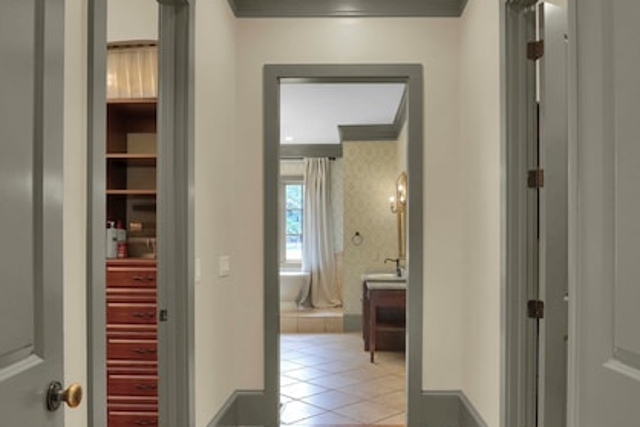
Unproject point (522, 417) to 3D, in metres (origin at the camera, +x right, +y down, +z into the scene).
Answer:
(0.95, 0.96, 2.18)

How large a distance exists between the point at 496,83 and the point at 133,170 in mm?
2383

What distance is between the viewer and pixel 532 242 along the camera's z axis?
7.47 feet

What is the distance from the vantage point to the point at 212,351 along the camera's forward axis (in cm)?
272

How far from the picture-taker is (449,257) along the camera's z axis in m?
3.20

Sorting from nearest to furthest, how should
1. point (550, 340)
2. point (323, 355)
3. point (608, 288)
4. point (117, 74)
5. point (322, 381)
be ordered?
point (608, 288) < point (550, 340) < point (117, 74) < point (322, 381) < point (323, 355)

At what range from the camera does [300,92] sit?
5.83m

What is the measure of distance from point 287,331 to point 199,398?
4905 mm

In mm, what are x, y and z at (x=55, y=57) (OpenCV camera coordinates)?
(-552, -323, 1105)

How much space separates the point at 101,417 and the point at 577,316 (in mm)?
1405

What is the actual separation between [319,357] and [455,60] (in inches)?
141

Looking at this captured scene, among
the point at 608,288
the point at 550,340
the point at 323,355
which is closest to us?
the point at 608,288

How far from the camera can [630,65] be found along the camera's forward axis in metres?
0.96

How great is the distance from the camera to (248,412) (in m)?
3.17

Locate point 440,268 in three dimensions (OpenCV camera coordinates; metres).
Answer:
(0.80, 0.37, 3.20)

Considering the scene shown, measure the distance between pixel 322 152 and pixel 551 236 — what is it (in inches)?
250

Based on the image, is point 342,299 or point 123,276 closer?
point 123,276

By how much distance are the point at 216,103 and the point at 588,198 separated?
227cm

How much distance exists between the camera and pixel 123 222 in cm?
343

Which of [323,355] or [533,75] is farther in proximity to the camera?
[323,355]

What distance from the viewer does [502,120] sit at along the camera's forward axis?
2.38 m

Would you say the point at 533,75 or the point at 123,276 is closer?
the point at 533,75

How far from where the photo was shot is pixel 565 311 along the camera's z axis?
2.18 metres
